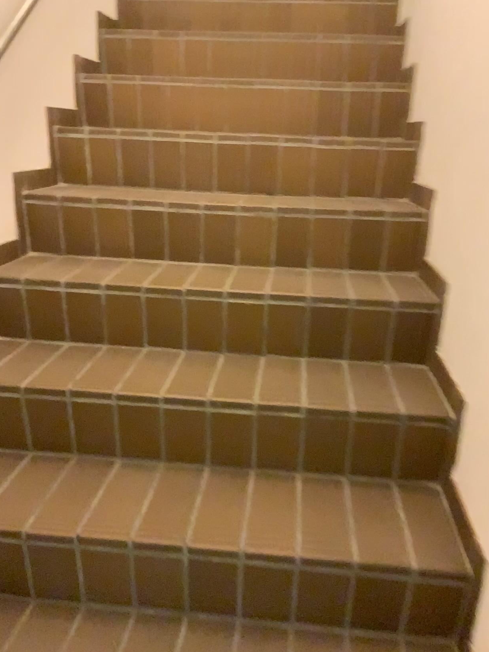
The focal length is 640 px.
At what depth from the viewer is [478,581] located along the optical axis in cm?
114

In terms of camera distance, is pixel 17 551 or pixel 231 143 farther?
pixel 231 143

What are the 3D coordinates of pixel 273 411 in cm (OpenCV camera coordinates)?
(6, 19, 139)

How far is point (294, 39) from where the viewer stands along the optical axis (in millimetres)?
2505

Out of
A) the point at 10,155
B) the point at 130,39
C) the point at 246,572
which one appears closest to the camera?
the point at 246,572

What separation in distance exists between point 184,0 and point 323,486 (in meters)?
2.16

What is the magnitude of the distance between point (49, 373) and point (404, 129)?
1460mm

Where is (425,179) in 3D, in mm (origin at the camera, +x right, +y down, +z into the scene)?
(541, -438, 1919)

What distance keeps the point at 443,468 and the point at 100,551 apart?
2.46 ft

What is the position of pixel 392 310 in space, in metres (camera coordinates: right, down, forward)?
(0.36, -0.04, 1.56)

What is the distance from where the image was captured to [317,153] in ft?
6.70

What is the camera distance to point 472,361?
133cm

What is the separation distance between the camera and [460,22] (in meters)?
1.69

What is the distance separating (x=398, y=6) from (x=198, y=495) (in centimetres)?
218

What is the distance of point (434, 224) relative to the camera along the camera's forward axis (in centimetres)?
178

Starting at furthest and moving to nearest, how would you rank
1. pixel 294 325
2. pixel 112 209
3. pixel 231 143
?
pixel 231 143 > pixel 112 209 > pixel 294 325

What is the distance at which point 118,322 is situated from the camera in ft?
5.43

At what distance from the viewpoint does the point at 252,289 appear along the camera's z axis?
65.5 inches

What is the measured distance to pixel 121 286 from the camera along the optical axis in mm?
1658

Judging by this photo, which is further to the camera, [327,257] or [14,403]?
[327,257]

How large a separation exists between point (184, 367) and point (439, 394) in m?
0.61

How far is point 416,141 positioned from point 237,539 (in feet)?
4.82
